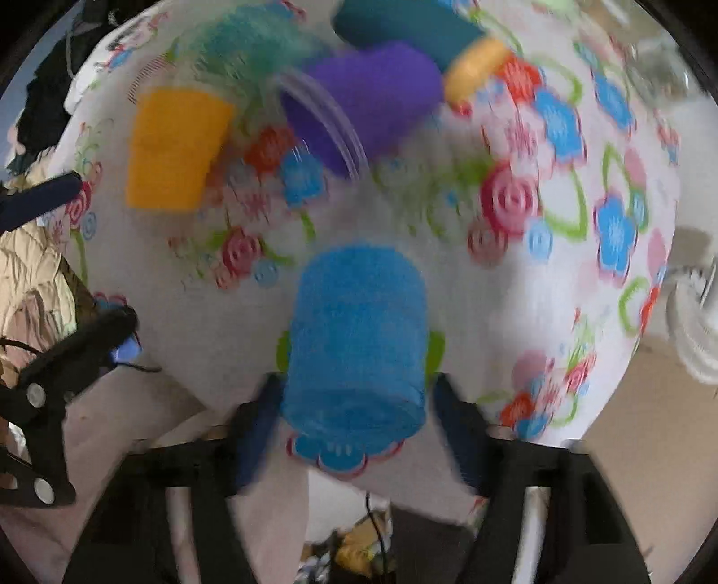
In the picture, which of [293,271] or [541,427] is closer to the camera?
[293,271]

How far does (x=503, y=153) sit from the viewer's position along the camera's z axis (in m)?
0.15

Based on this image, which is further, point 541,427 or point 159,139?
point 541,427

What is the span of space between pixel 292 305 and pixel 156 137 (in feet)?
0.45

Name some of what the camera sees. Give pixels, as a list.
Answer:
- blurred blue cup [354, 342]

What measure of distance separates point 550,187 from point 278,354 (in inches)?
9.28

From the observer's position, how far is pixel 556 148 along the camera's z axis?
0.493 feet

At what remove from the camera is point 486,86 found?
0.14 meters

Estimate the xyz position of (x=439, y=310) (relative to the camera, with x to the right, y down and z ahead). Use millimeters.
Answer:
(54, 2, 175)

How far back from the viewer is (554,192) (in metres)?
0.16

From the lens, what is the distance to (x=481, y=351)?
18.1 centimetres

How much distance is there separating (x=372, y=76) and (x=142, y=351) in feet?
0.83

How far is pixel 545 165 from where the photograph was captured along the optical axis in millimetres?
154

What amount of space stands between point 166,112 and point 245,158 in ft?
0.23

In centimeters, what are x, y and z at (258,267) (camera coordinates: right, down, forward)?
(-6.3, -2.6, 17.0)

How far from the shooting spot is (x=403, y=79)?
0.10 metres

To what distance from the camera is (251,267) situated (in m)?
0.17

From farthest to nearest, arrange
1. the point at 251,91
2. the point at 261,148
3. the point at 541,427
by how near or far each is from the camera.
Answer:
the point at 541,427
the point at 261,148
the point at 251,91
